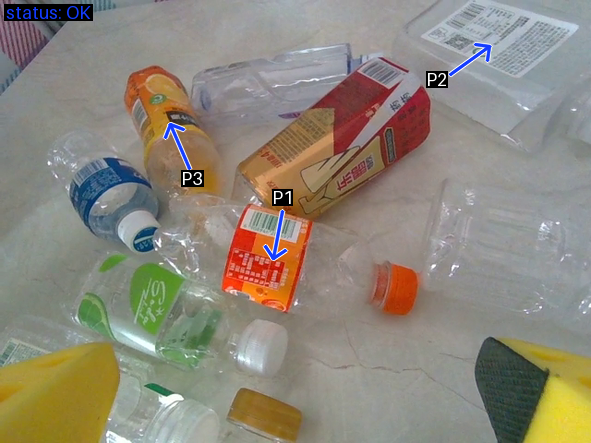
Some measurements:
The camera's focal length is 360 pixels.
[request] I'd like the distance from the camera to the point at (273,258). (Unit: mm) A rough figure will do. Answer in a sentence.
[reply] The point at (273,258) has a depth from the camera of 202mm.
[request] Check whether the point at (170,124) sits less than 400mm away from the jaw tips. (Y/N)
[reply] Y
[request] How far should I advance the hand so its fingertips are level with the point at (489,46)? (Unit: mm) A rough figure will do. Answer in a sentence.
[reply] The remaining forward travel before the fingers are even with the point at (489,46) is 221mm.
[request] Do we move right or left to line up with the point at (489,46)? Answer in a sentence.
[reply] To reach the point at (489,46), the hand has to go right.
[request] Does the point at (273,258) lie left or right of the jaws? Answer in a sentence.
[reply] Horizontally, the point at (273,258) is offset from the gripper to the left.
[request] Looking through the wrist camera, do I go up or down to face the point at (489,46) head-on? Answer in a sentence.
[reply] In this camera frame, the fingers aim at the point at (489,46) once they move up.
